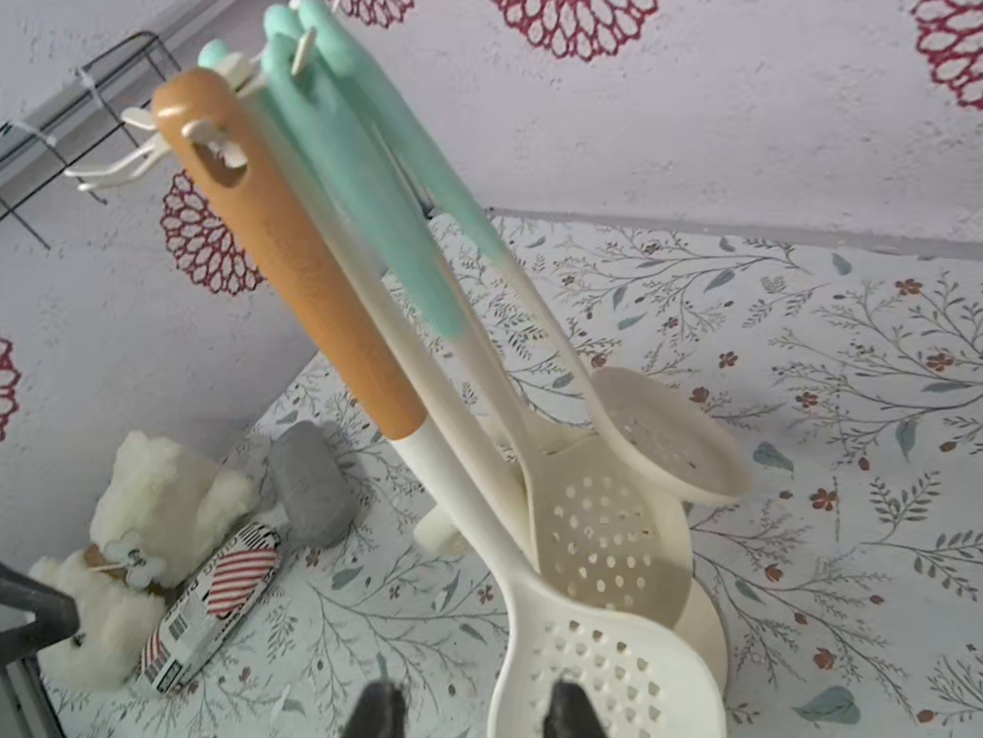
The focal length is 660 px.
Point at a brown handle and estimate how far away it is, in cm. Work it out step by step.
Pixel: (254, 199)
Opposite edges: (174, 78), (415, 431)
Apparent size = √((415 - 174)² + (431 - 78)²) = 427 px
Actual size ≈ 12.5 cm
Distance = focal length × actual size / apparent size = 660 × 12.5 / 427 = 19.3 cm
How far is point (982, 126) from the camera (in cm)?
50.6
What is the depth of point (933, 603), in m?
0.390
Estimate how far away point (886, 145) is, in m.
0.558
